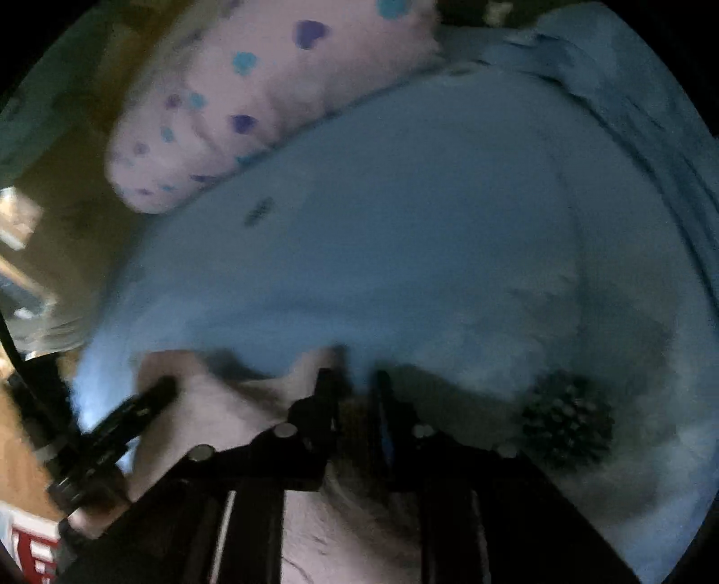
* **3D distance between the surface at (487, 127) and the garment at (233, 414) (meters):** 0.300
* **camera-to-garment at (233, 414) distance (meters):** 0.158
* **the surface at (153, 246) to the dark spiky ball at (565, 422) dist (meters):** 0.920
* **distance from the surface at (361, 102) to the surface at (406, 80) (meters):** 0.075
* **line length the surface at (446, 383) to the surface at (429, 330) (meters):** 0.030
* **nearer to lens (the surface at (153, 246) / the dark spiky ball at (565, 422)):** dark spiky ball at (565, 422)
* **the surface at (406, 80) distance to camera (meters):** 0.278
